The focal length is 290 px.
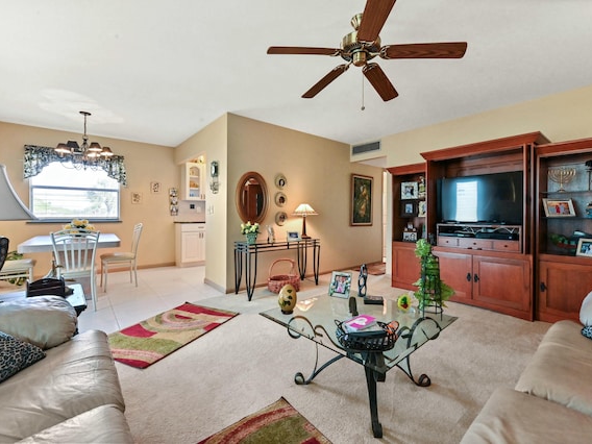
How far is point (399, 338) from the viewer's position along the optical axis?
174 cm

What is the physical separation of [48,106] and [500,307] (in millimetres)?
6182

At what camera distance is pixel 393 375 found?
2048mm

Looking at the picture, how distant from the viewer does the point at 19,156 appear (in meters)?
4.66

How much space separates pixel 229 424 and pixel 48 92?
13.4ft

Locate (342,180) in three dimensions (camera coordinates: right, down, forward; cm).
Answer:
(91, -81, 570)

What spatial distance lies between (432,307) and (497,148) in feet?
7.12

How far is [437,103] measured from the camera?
11.9 feet

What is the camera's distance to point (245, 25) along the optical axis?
2.18 meters

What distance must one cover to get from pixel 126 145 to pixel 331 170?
3.98 m

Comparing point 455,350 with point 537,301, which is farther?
point 537,301

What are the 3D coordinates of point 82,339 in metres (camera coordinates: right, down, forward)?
(-1.08, 0.59, 1.47)

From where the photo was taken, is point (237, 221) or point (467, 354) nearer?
point (467, 354)

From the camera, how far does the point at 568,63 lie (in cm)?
266

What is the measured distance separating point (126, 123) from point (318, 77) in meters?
3.33

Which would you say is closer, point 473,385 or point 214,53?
point 473,385

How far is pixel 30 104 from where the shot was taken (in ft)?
12.5

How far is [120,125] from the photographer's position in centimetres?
469

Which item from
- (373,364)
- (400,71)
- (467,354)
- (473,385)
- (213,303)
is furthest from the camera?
(213,303)

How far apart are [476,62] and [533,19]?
1.89 ft

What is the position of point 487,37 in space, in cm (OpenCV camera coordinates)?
(152, -147, 229)

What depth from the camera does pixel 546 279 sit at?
304 cm

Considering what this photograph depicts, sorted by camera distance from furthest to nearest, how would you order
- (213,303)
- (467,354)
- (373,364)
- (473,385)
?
(213,303) > (467,354) > (473,385) > (373,364)
